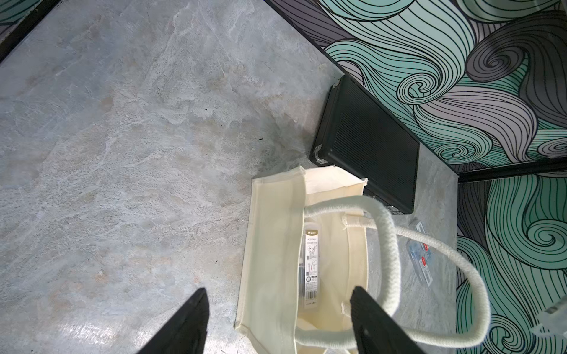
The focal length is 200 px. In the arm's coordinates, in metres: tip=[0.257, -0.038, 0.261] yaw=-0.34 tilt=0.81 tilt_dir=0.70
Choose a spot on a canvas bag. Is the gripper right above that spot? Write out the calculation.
Canvas bag: pixel (296, 189)
Going straight down, the gripper lands at: (204, 244)
Offset right in the picture ~ 0.086 m
Offset up in the picture ~ 0.071 m
Picture right, in the arm's axes = (cos(yaw), sin(yaw)) = (cos(-0.34), sin(-0.34)) = (0.943, -0.333)
Picture up, in the arm's axes = (-sin(yaw), cos(yaw)) = (0.333, 0.943)
Move = offset right * picture right + offset up * picture up = 0.086 * (0.943, -0.333) + 0.071 * (0.333, 0.943) = (0.105, 0.038) m
Target = tip + move = (0.257, -0.038) + (0.105, 0.038) = (0.362, 0.000) m
Length of the move = sqrt(0.105**2 + 0.038**2) = 0.112 m
Lined up (within 0.02 m)? 0.112 >= 0.02, so no
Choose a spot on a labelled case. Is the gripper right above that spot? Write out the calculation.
Labelled case: pixel (363, 142)
Going straight down, the gripper lands at: (204, 244)
Offset right in the picture ~ 0.321 m
Offset up in the picture ~ 0.203 m
Picture right, in the arm's axes = (cos(yaw), sin(yaw)) = (cos(-0.34), sin(-0.34)) = (0.943, -0.333)
Picture up, in the arm's axes = (-sin(yaw), cos(yaw)) = (0.333, 0.943)
Move = offset right * picture right + offset up * picture up = 0.321 * (0.943, -0.333) + 0.203 * (0.333, 0.943) = (0.370, 0.085) m
Target = tip + move = (0.257, -0.038) + (0.370, 0.085) = (0.627, 0.047) m
Length of the move = sqrt(0.370**2 + 0.085**2) = 0.380 m
Lined up (within 0.02 m)? 0.380 >= 0.02, so no
